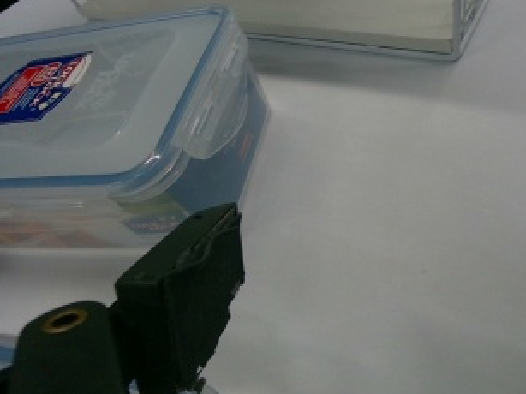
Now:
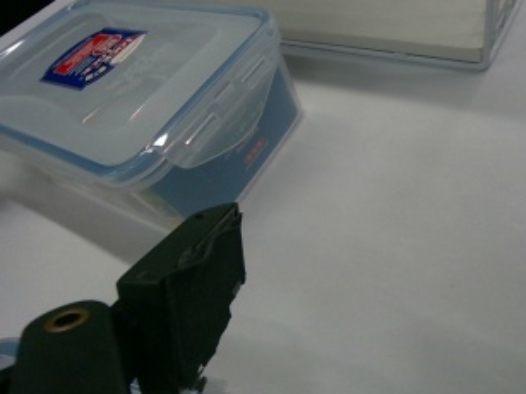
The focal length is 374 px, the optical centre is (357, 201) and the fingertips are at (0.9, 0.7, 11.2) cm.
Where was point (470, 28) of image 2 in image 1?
[439, 19]
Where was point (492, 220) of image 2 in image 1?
[475, 211]
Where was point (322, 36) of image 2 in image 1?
[290, 31]
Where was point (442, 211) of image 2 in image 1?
[423, 203]
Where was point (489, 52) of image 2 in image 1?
[459, 43]
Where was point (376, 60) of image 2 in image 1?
[347, 53]
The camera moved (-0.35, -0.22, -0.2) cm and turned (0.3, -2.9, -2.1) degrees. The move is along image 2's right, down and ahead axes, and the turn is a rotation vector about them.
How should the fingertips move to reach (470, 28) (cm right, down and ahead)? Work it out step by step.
In image 1: (439, 19)
Lens distortion: small
With the camera's turn undone = (439, 19) rotated by (-0.3, 2.9, 2.1) degrees = (466, 23)
Parallax in y = 23 - 28 = -5 px, too small to triangulate
Estimated depth ≈ 24.0 cm
Right of the camera = (x - centre x) · depth / focal length = (470 - 357) · 24.0 / 374 = 7.3 cm
Down from the camera = (y - centre y) · depth / focal length = (28 - 201) · 24.0 / 374 = -11.1 cm
From the fingertips = (right, down, depth) - fingertips = (7.3, -11.1, 24.0) - (0.9, 0.7, 11.2) = (6.4, -11.8, 12.8) cm
Between the fingers? no
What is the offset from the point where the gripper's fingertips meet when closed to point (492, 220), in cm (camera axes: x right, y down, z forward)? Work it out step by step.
In image 1: (475, 211)
Lens distortion: small
With the camera's turn undone = (475, 211) rotated by (-0.3, 2.9, 2.1) degrees = (496, 218)
Parallax in x = 496 - 492 = 4 px, too small to triangulate
Estimated depth ≈ 17.9 cm
Right of the camera = (x - centre x) · depth / focal length = (492 - 357) · 17.9 / 374 = 6.5 cm
Down from the camera = (y - centre y) · depth / focal length = (220 - 201) · 17.9 / 374 = 0.9 cm
From the fingertips = (right, down, depth) - fingertips = (6.5, 0.9, 17.9) - (0.9, 0.7, 11.2) = (5.6, 0.2, 6.7) cm
Between the fingers? no
